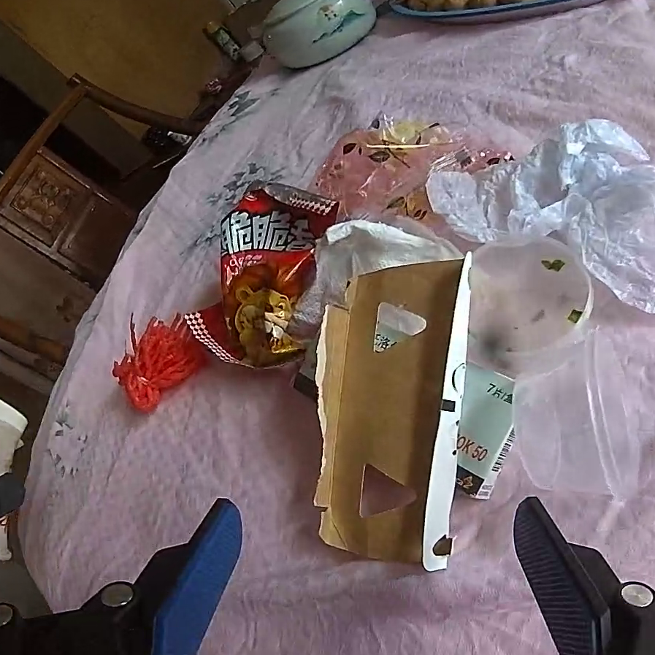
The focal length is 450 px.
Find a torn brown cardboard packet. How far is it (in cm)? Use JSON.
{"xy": [385, 403], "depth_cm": 17.5}
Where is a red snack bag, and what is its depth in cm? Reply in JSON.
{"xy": [261, 286], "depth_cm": 21.7}
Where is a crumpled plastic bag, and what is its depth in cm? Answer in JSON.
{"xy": [590, 213], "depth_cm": 17.4}
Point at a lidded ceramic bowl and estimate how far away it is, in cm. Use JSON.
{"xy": [316, 23], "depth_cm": 37.0}
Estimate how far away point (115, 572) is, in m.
0.24
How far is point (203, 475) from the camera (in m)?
0.24
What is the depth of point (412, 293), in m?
0.18
